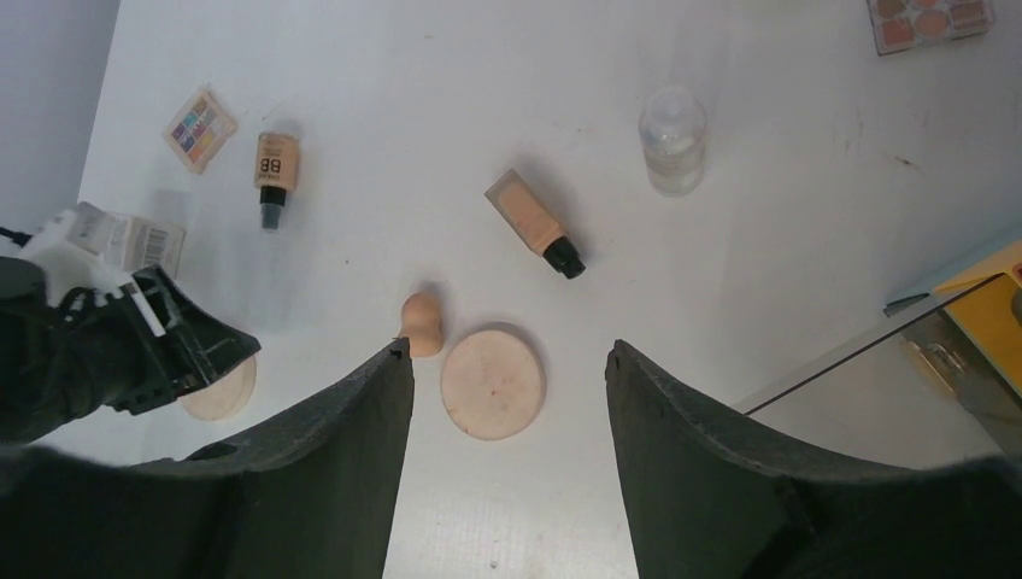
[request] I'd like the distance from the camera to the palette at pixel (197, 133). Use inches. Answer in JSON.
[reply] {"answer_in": 22.5}
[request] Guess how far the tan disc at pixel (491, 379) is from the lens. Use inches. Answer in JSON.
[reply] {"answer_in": 16.5}
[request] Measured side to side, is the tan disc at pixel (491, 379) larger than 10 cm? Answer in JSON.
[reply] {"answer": false}
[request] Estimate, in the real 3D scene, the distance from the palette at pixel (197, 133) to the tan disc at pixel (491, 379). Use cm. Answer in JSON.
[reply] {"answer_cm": 44.1}
